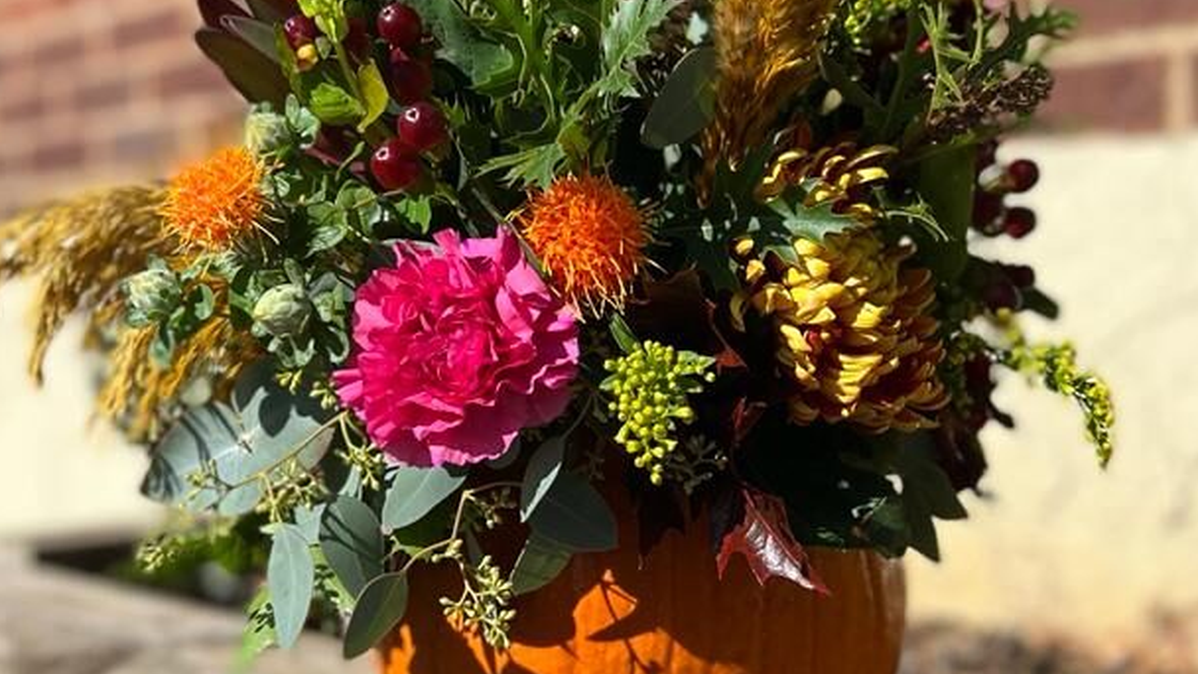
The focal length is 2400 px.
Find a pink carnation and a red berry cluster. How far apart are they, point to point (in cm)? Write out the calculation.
Pink carnation: at (458, 351), depth ≈ 73.1 cm
Red berry cluster: at (410, 99), depth ≈ 76.5 cm
Offset across the image ≈ 8.2 cm
Depth offset = 76.5 - 73.1 = 3.4 cm
Distance = √(offset across the image² + depth offset²) = √(8.2² + 3.4²) = 8.9 cm
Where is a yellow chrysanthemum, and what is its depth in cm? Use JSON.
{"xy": [846, 304], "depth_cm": 75.0}
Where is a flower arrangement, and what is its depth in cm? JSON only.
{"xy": [584, 205], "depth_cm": 74.0}
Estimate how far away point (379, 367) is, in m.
0.741
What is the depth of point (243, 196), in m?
0.765
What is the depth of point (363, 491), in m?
0.810
